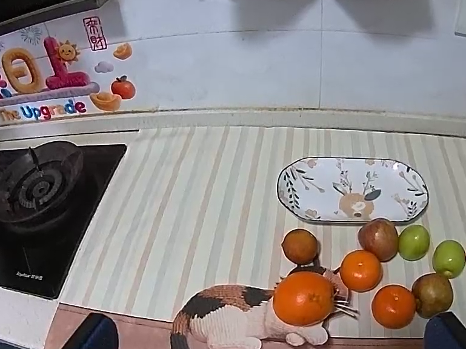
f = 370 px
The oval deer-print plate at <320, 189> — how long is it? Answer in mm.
Looks like 275 millimeters.
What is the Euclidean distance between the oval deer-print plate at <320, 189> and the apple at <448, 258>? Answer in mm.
I get 262 millimeters.
